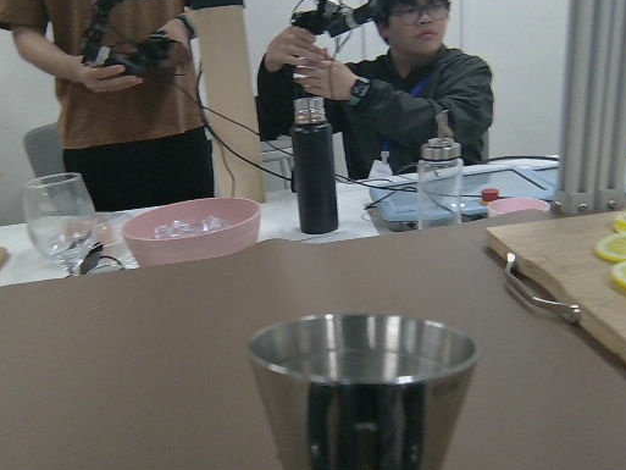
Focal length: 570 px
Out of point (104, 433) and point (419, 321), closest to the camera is point (419, 321).
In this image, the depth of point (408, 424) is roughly 4.1 inches.
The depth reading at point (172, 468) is 12.1 inches.
